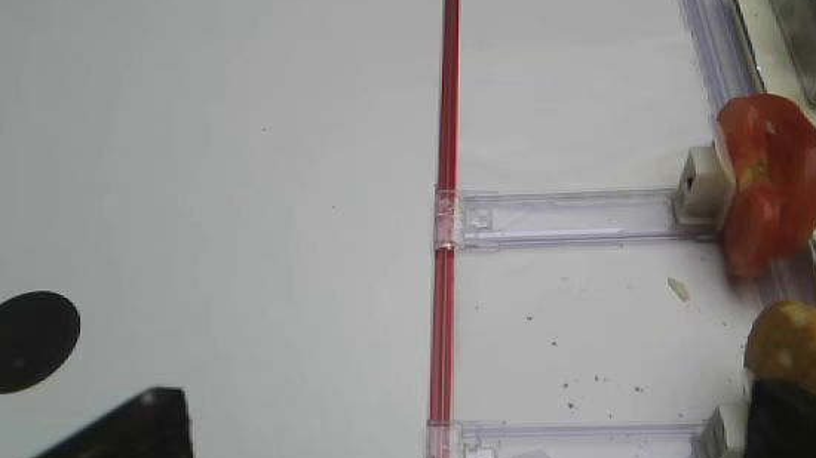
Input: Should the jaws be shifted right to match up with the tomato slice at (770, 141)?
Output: Yes.
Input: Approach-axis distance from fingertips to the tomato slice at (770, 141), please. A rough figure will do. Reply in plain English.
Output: About 0.25 meters along the axis.
